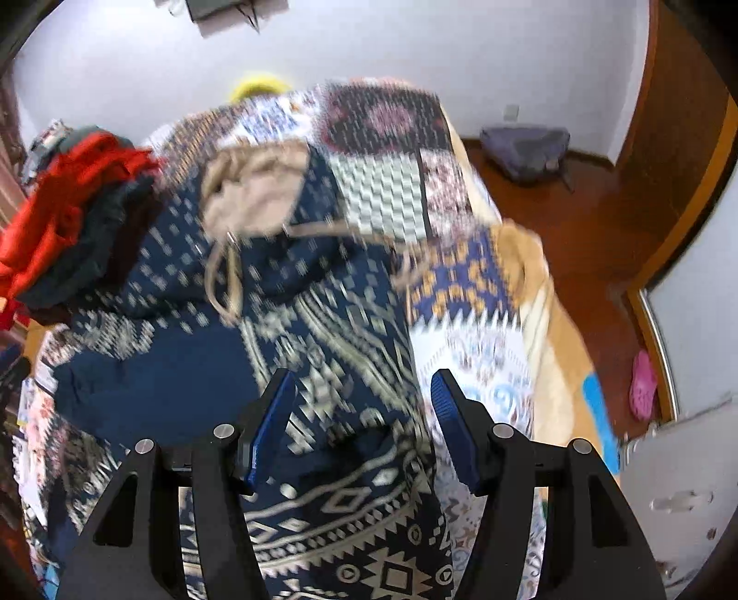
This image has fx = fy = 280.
Input: Would you say the spot at pixel (488,233) lies more than 50 cm from where the camera is?
Options: Yes | No
Output: No
Input: Would you say the spot at pixel (161,111) lies more than 60 cm from where the camera is?
Options: Yes | No
Output: Yes
Input: Would you say the spot at pixel (397,217) lies more than 54 cm from where the camera is?
Options: No | Yes
Output: No
Input: Would you say the spot at pixel (410,443) lies more than 6 cm from where the camera is?
Options: No | Yes
Output: Yes
